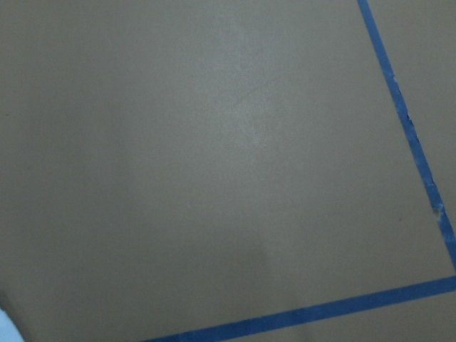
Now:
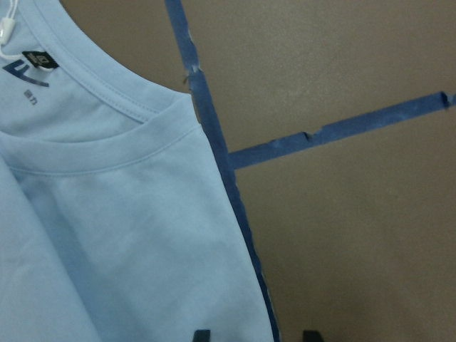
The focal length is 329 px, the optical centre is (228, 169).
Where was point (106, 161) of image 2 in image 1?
out of view
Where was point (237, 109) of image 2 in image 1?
out of view
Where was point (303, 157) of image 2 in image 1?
out of view
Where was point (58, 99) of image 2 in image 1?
out of view
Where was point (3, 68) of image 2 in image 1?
out of view
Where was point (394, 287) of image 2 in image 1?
out of view
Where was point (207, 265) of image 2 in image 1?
out of view
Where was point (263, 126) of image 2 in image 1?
out of view
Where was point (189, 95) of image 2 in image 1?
out of view
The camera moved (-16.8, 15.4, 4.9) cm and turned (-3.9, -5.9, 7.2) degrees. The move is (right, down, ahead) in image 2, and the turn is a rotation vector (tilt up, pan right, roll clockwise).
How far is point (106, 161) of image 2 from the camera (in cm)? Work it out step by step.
Match in image 1: out of view, so can't triangulate
Depth ≈ 18.2 cm
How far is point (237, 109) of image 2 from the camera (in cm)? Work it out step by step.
Match in image 1: out of view, so can't triangulate
Depth ≈ 18.6 cm
